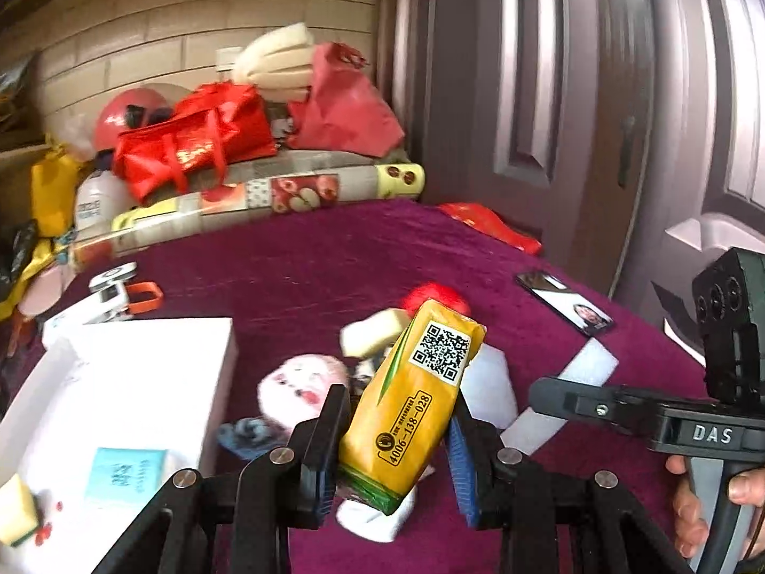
Question: If the yellow pack and the phone traded places, would the yellow pack end up to the right or left of the phone?
Answer: right

Question: Would the phone lead if the phone and the long foam strip got reeled in toward the camera together?
Answer: no

Question: If the camera fired its flash, would the yellow pack catch less of that light than the phone?
Answer: no

Question: Suppose the yellow pack and the phone switched positions. On which side of the yellow pack would the phone then be, left or right?
Answer: left

Question: In a depth map coloured red for near and blue for far, would the pink plush be redder than the long foam strip?
Answer: no

Question: When painting this scene from back to front, would the yellow pack be painted after the pink plush?
Answer: yes

